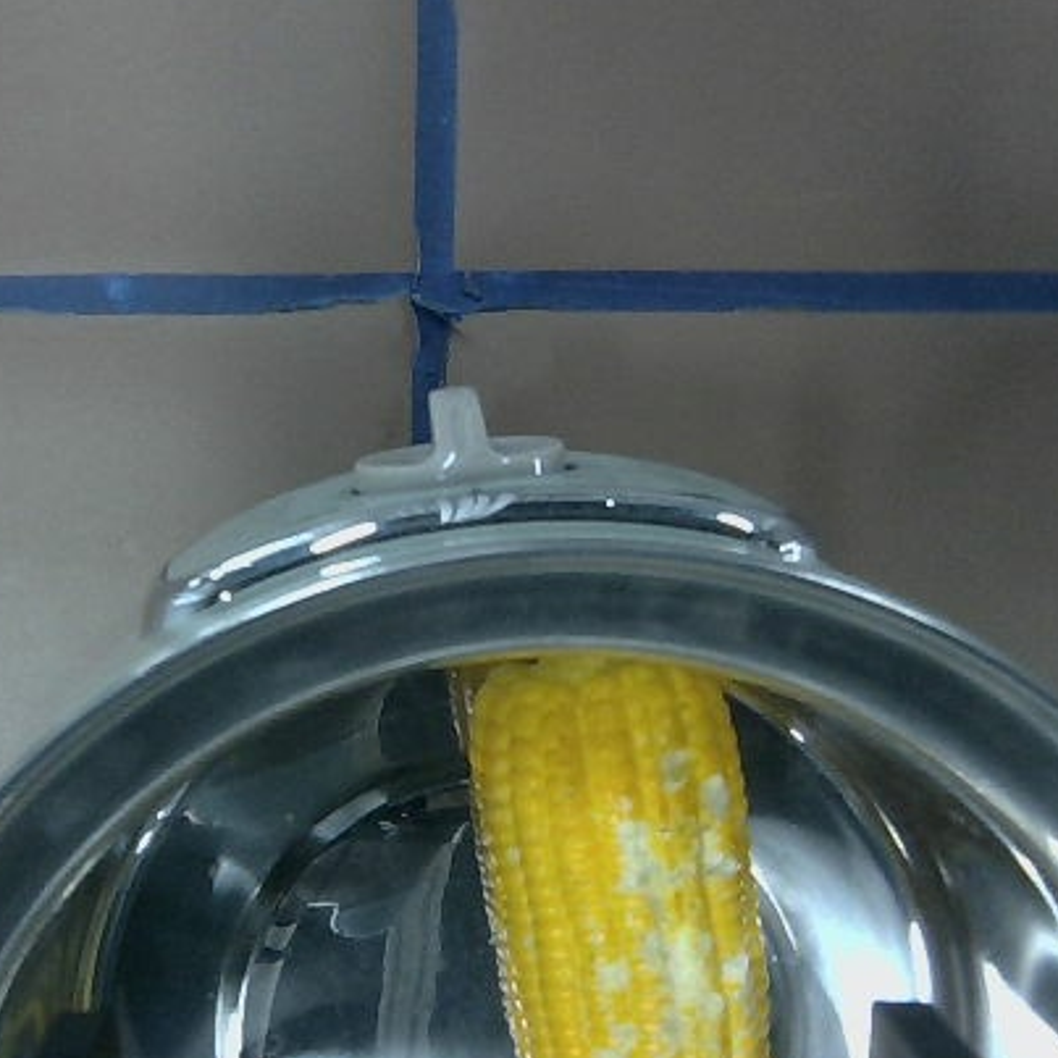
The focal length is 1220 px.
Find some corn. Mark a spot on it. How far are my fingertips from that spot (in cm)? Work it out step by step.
Where the fingertips would meet: at (482, 1034), depth ≈ 16.0 cm
Corn: at (610, 809), depth ≈ 22.0 cm
Ahead = object depth - fingertip depth = 22.0 - 16.0 = 6.0 cm
Right of the fingertips ≈ 2.8 cm
Down from the fingertips ≈ -1.9 cm
Total distance = √(ahead² + right² + down²) = √(6.0² + 2.8² + (-1.9)²) = 6.9 cm
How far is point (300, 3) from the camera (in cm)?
29.4
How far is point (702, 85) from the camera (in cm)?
29.6
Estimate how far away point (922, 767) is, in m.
0.197
